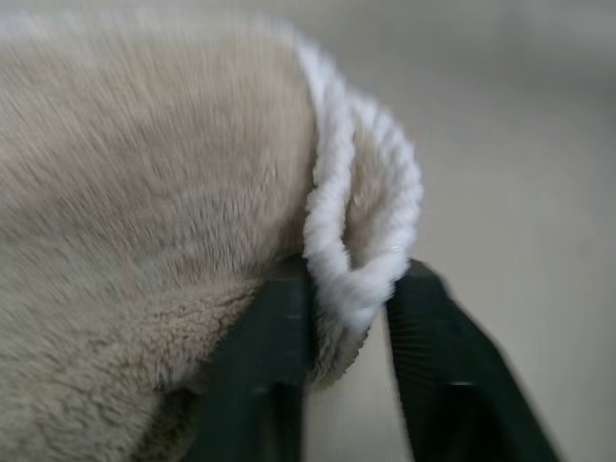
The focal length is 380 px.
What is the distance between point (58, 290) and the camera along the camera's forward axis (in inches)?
3.05

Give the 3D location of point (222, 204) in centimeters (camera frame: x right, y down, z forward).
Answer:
(-2.0, -0.7, 9.0)

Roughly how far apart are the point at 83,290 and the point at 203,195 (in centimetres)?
3.2

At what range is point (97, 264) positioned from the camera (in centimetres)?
8.1

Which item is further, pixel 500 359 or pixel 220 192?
pixel 220 192

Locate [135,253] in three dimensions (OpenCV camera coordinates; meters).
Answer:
(-0.038, 0.005, 0.083)

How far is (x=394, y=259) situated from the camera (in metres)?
0.076

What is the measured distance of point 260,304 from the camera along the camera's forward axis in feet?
0.224

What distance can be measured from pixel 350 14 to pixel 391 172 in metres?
0.162

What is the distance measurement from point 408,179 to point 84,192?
74 millimetres

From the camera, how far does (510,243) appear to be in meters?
0.143

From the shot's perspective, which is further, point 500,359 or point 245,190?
point 245,190

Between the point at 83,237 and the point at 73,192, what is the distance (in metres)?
0.010

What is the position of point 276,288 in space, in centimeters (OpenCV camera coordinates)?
(-0.6, 1.0, 7.1)

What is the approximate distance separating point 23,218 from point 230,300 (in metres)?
0.047

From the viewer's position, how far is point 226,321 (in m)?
0.080

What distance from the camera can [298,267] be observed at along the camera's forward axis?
7.9 cm

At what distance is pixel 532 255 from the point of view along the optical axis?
0.142 meters

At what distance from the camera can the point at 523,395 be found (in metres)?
0.063

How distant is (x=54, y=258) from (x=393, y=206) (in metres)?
0.074
